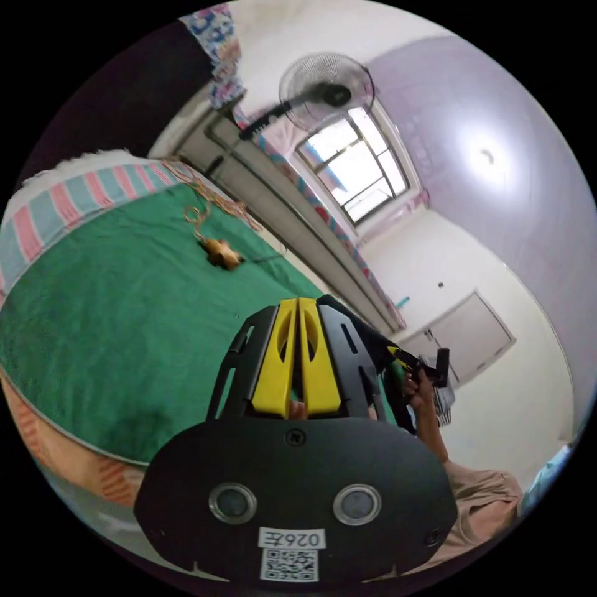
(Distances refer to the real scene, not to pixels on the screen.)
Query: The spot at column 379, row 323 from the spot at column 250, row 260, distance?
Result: 2519 millimeters
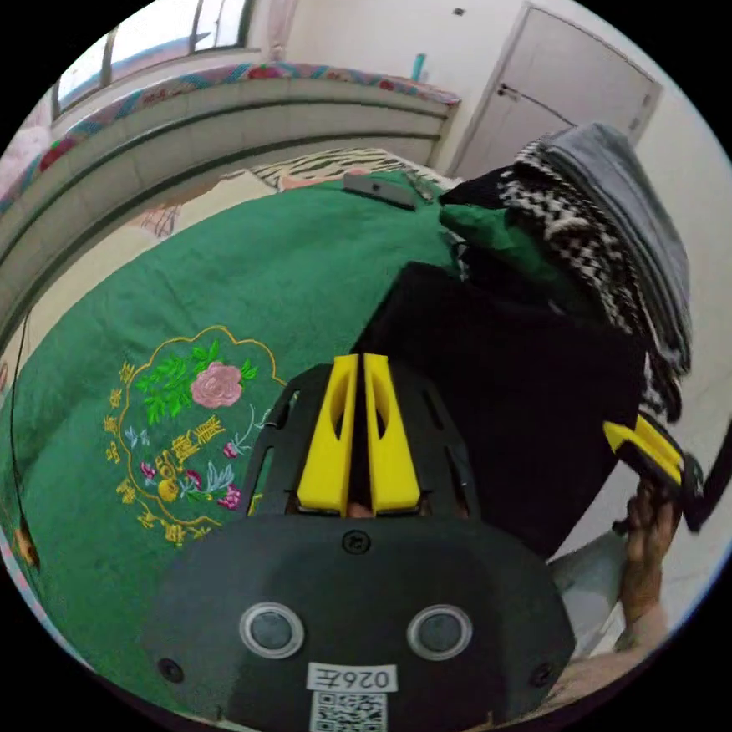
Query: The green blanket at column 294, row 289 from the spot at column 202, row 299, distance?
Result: 137 millimeters
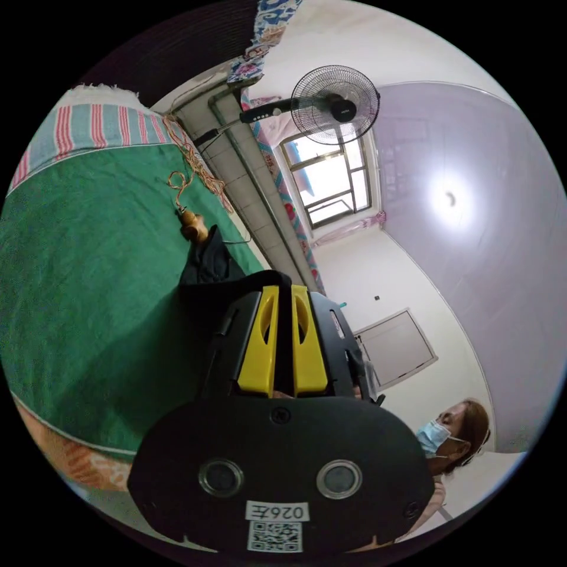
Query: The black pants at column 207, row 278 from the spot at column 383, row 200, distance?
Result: 4566 millimeters
